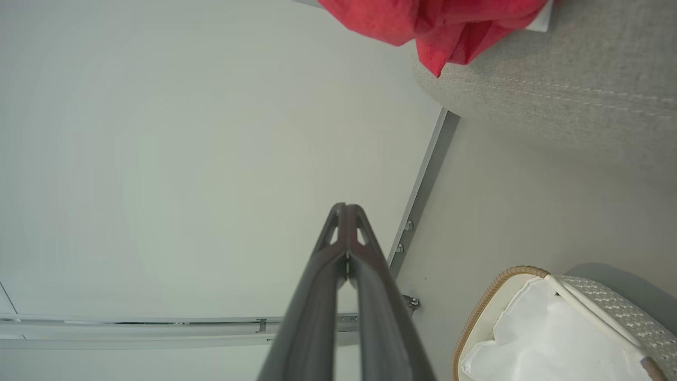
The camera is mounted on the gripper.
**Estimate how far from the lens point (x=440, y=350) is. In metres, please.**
0.771 metres

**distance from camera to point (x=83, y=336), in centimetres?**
80.4 centimetres

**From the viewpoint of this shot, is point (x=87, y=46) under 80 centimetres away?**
yes

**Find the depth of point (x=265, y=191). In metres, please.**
0.742 metres

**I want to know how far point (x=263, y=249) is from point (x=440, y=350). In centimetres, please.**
62.8 centimetres

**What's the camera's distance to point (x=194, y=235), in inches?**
30.3 inches

